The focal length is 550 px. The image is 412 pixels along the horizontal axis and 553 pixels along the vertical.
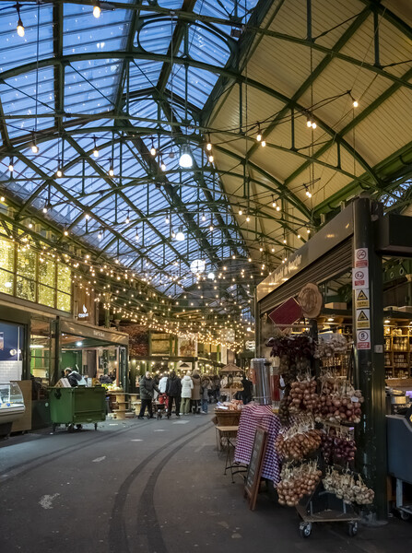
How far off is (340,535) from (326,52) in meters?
8.42

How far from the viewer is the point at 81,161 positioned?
17984mm

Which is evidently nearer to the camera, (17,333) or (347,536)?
(347,536)

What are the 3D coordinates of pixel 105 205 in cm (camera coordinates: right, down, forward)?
(-400, -285, 2173)

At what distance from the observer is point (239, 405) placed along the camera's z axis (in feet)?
32.8

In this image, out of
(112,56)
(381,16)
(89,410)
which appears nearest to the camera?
(381,16)

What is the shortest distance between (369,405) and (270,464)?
4.33ft

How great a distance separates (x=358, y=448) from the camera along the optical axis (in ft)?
18.8

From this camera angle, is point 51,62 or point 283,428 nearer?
point 283,428

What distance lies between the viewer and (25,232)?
765 inches

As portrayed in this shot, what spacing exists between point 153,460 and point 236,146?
11184 millimetres

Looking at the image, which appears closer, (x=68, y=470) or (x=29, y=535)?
(x=29, y=535)

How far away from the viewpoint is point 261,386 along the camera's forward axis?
8.28 meters

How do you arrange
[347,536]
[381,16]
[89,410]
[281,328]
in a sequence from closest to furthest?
1. [347,536]
2. [281,328]
3. [381,16]
4. [89,410]

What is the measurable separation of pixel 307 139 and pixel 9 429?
420 inches

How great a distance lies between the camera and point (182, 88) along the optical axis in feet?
53.9

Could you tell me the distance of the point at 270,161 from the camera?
17.5m

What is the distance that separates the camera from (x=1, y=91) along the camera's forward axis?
1338 cm

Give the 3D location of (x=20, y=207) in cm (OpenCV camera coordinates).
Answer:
(-642, -238, 1891)

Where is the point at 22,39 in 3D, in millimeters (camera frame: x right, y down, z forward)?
(-3987, -5159, 11859)

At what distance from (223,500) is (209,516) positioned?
0.72 m

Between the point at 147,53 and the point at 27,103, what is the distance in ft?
13.1

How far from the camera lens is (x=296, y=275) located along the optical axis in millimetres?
8680
